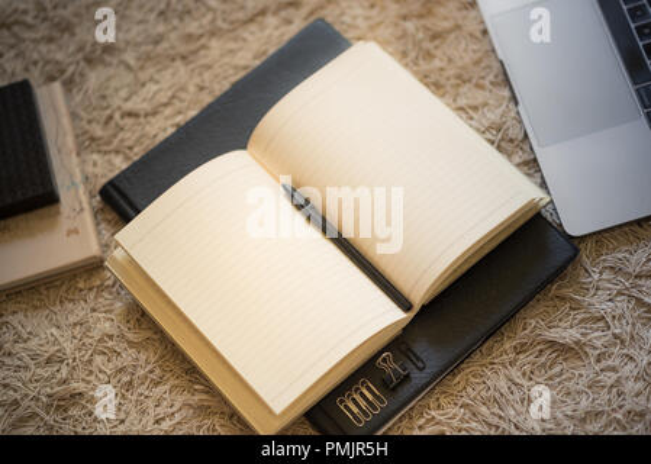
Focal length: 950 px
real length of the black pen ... 5.4 inches
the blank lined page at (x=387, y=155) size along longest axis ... 7.6 inches
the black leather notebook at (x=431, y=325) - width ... 9.4 inches
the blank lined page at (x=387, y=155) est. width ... 4.9 inches
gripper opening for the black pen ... 0.3 inches
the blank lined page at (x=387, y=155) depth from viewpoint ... 28.9 inches
